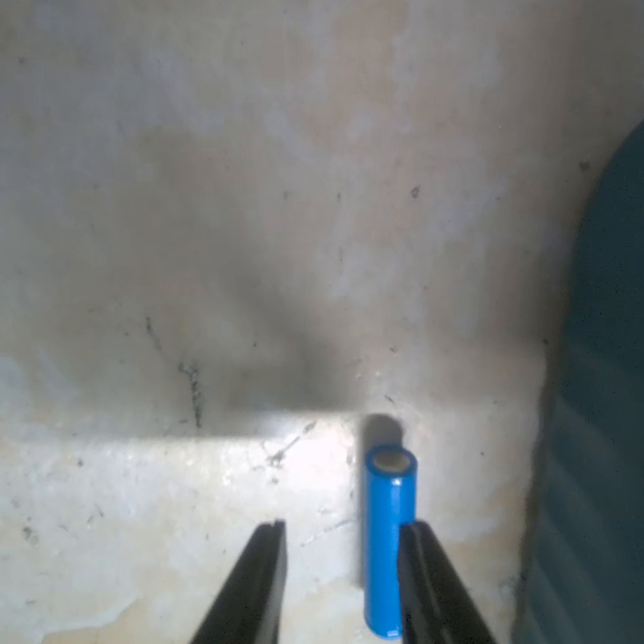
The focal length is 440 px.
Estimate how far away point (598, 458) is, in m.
0.099
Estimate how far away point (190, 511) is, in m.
0.118
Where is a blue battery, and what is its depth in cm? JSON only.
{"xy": [383, 539], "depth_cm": 11.4}
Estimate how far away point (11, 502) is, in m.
0.110
